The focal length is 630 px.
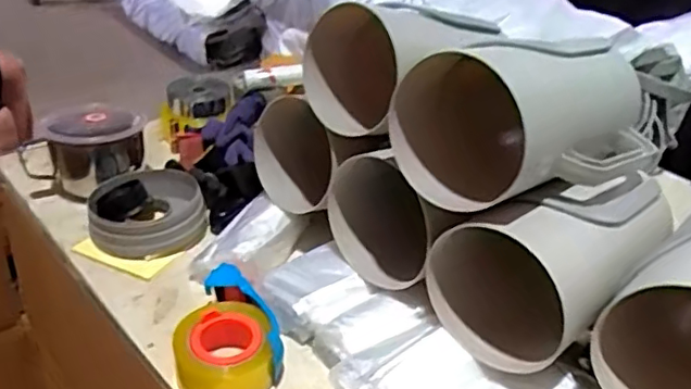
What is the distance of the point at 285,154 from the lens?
934 mm

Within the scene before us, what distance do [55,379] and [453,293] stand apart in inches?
28.93

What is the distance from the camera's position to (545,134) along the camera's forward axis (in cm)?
60.7

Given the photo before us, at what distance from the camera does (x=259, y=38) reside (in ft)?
8.610

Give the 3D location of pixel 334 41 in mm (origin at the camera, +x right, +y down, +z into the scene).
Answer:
(-14, -187, 777)

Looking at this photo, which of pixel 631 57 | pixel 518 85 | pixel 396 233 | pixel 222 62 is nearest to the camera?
pixel 518 85

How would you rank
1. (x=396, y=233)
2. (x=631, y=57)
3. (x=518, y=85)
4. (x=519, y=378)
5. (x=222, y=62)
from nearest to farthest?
(x=518, y=85) → (x=519, y=378) → (x=396, y=233) → (x=631, y=57) → (x=222, y=62)

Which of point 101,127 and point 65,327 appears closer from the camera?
point 101,127

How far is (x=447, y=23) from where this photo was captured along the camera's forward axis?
0.826 m

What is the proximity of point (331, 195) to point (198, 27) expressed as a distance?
192.8 cm

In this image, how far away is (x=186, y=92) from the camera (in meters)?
1.072

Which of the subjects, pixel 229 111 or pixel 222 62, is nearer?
pixel 229 111

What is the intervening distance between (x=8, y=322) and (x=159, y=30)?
79.28 inches

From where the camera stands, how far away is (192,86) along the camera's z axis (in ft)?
3.540

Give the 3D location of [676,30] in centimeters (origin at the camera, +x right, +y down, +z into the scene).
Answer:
(92.4, -45.7, 177.1)

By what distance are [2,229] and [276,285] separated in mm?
431

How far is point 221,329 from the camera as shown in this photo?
2.234ft

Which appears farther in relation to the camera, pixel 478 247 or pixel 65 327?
pixel 65 327

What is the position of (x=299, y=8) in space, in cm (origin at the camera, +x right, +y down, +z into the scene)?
(-10.1, -40.9, 139.1)

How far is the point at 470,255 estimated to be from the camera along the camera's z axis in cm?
67.5

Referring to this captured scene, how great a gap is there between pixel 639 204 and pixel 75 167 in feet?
2.481

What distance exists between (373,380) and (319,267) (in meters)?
0.192

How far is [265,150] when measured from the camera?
0.922 meters
